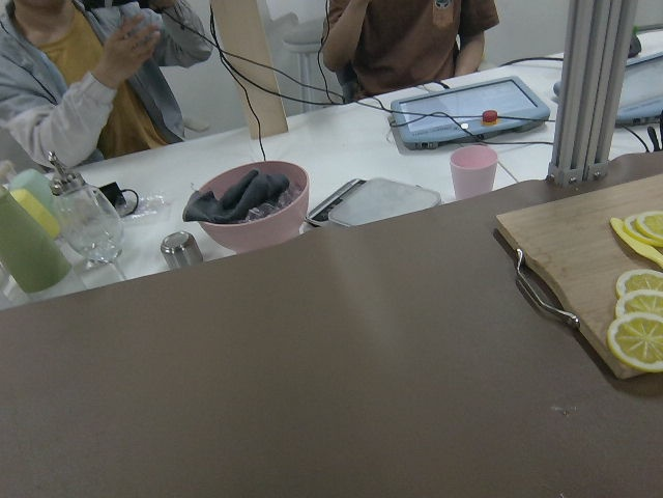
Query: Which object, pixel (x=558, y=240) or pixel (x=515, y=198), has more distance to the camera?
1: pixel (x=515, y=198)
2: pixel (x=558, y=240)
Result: 1
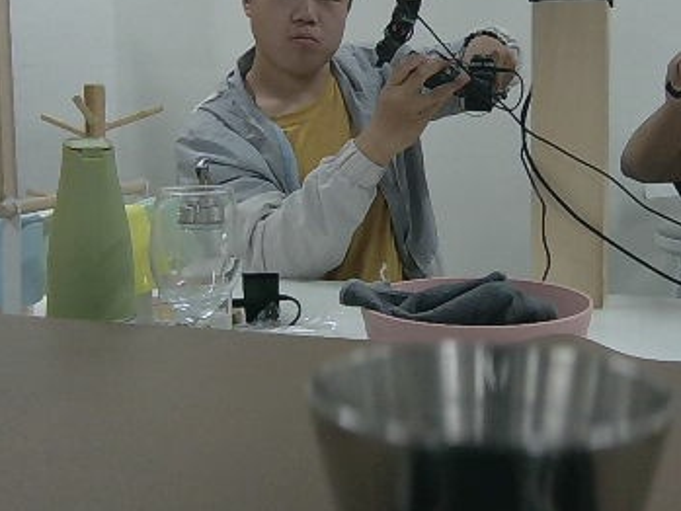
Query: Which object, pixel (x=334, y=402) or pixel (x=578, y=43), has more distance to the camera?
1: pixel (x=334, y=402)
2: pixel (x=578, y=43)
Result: 2
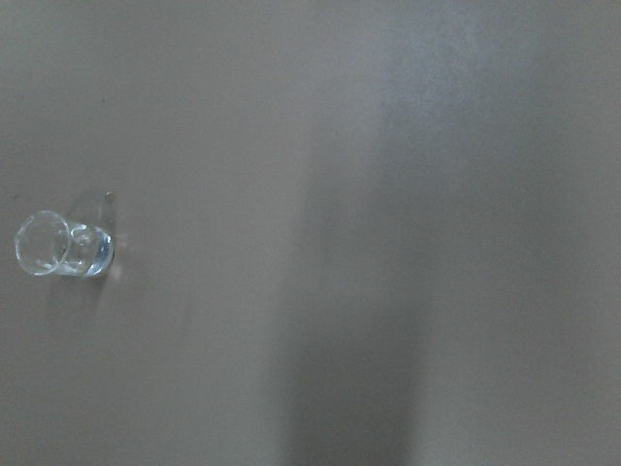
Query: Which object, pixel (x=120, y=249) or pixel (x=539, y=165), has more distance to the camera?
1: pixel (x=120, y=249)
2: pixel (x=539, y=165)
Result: 1
